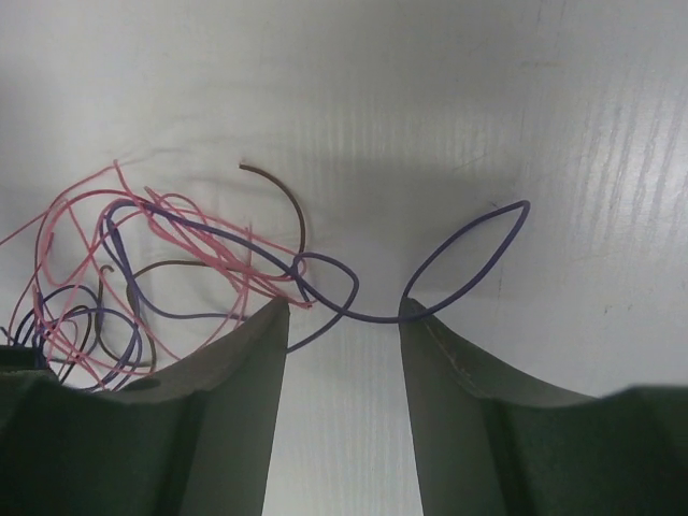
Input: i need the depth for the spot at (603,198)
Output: Approx. 12.9 centimetres
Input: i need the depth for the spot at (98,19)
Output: Approx. 18.1 centimetres
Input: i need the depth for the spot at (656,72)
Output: Approx. 11.7 centimetres
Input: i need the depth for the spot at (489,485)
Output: Approx. 6.3 centimetres
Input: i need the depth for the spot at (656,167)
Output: Approx. 12.2 centimetres
